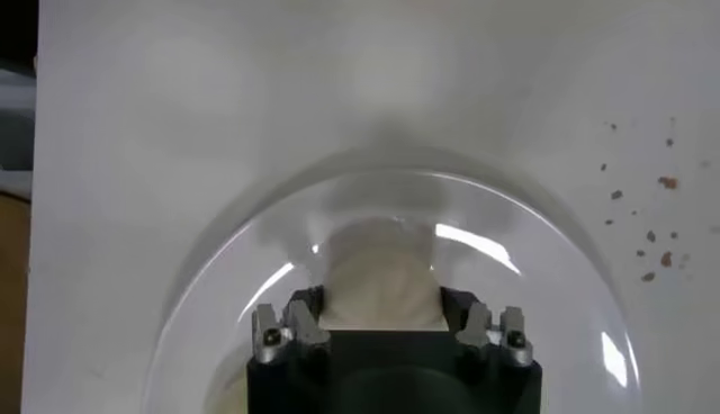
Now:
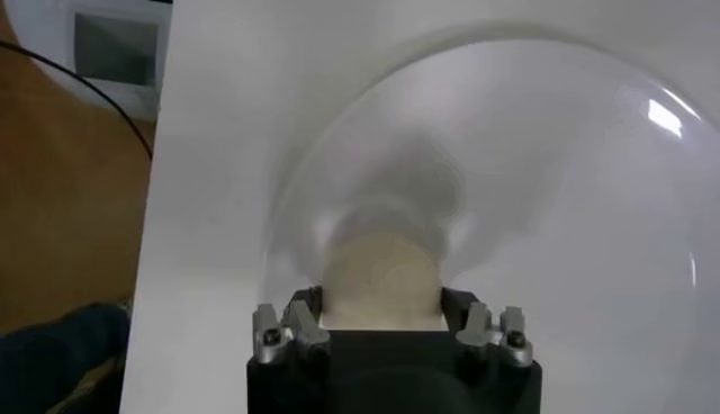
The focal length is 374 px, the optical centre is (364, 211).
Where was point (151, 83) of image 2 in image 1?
hidden
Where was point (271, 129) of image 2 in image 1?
[148, 276]
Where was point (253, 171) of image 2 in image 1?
[134, 320]
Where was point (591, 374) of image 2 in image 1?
out of view
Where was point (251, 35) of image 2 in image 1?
[117, 187]
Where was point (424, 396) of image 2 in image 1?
on the gripper
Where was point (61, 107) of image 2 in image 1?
out of view
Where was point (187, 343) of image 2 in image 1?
out of view
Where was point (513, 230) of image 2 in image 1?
hidden
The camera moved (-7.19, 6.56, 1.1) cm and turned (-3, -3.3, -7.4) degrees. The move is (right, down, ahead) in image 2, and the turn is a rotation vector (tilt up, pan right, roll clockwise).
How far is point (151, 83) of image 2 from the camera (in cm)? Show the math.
Same point in image 1: hidden, so can't triangulate
Estimated depth ~ 76.8 cm
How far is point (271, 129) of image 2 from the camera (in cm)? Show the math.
Same point in image 1: (148, 276)
Lens distortion: small
Without the rotation = (148, 276) rotated by (3, 3.3, 7.4) degrees = (172, 228)
Shift in x = 172 - 271 = -99 px
Pixels from centre = 172 - 364 = -192 px
Depth = (focal length * move right - pixels from centre * move ahead) / shift = (374 * (-7.19) - (-192) * 1.1) / (-99) = (-2689.06 - (-211.2)) / (-99) = -2477.86 / (-99) = 25.0 cm
